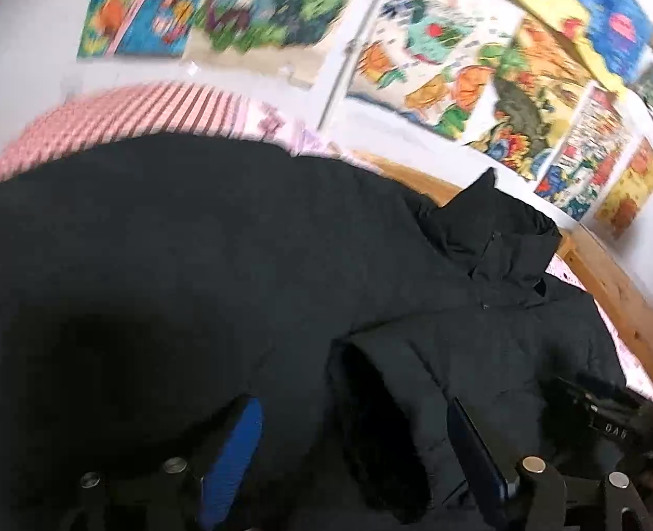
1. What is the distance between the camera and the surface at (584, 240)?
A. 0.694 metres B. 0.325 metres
A
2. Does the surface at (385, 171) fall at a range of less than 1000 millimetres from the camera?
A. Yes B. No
A
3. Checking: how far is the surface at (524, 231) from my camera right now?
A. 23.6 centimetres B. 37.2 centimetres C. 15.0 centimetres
B
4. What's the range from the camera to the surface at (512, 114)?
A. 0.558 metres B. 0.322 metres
A
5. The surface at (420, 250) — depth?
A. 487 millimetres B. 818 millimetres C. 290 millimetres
C
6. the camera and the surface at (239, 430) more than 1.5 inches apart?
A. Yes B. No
A
